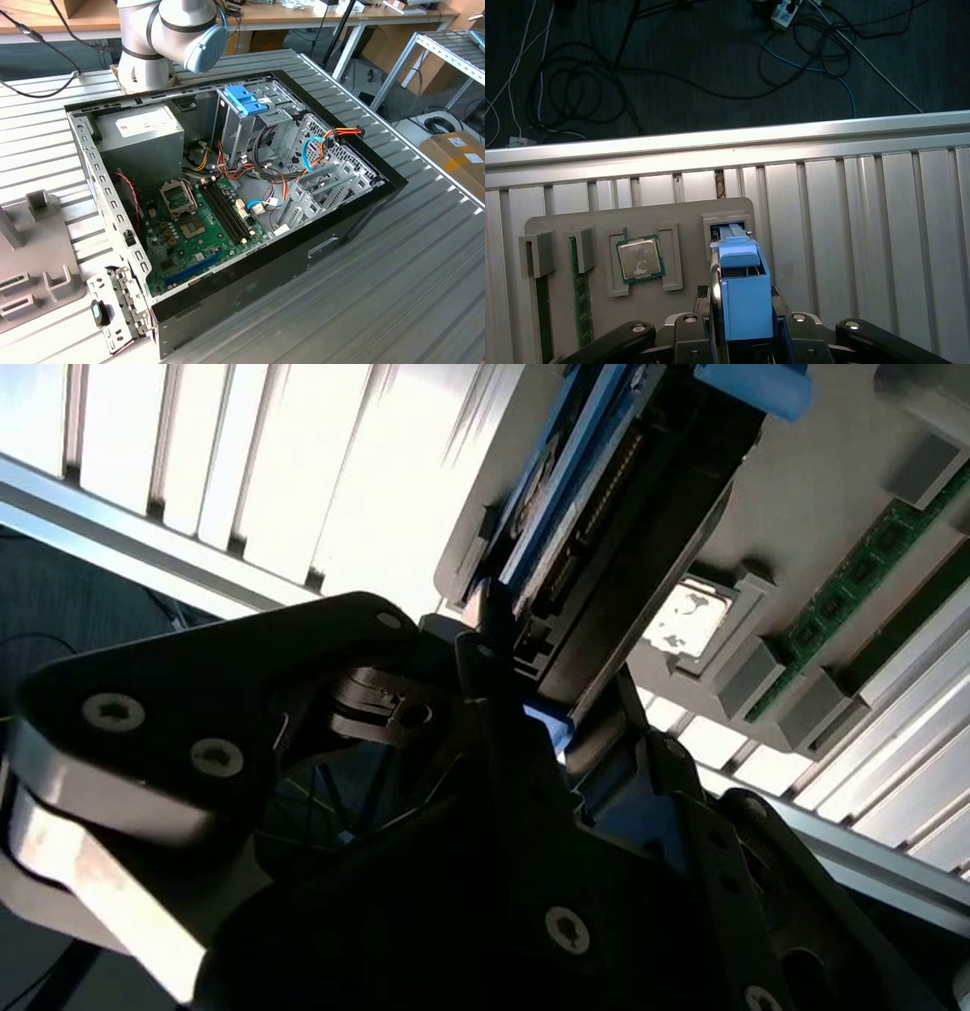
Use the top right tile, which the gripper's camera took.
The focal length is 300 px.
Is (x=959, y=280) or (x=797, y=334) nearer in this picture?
(x=797, y=334)

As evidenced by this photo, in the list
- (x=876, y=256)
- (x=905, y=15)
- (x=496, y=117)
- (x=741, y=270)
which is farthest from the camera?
(x=905, y=15)

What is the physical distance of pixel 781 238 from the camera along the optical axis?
29.3 centimetres

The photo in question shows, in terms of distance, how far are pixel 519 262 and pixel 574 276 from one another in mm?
69

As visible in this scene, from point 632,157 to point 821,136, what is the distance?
187 millimetres

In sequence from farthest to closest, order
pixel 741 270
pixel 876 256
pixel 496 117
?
pixel 496 117
pixel 876 256
pixel 741 270

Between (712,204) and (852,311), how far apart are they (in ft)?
0.576

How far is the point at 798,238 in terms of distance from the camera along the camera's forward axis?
0.294 metres

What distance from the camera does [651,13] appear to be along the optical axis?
1.127 meters

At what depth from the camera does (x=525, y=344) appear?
0.272m

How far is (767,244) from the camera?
0.956 feet

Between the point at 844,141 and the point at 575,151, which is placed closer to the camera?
the point at 575,151

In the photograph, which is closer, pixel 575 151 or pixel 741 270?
pixel 741 270

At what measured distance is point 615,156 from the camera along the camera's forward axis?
284mm

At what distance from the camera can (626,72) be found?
112.5 cm

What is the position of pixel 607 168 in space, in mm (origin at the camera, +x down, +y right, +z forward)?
(-16, -114, 283)

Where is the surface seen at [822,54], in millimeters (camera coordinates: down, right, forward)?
(-533, 385, 1205)

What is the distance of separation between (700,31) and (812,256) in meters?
1.107

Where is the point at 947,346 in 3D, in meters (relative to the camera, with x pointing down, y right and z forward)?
(0.161, 0.222, 0.299)

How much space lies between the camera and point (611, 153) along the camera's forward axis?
281 mm

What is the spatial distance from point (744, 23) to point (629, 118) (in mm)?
584

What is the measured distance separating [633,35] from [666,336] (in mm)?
1246

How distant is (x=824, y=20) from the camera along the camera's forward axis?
121.3 cm
